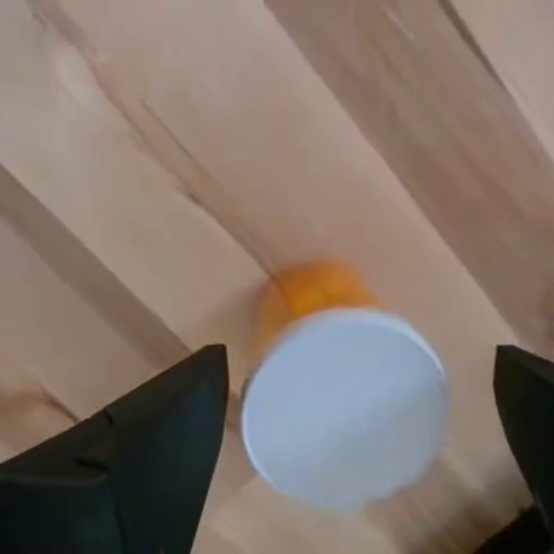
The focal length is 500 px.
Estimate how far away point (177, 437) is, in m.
0.078
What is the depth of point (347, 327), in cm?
9.8
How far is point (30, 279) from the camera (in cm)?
15.4
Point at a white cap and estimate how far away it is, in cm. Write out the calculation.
Pixel: (345, 416)
Edges: (243, 410), (447, 410)
Apparent size = 447 − 243 = 204 px
Real size ≈ 4.4 cm
Distance from the camera = focal length × real size ÷ apparent size = 500 × 4.4 ÷ 204 = 10.8 cm
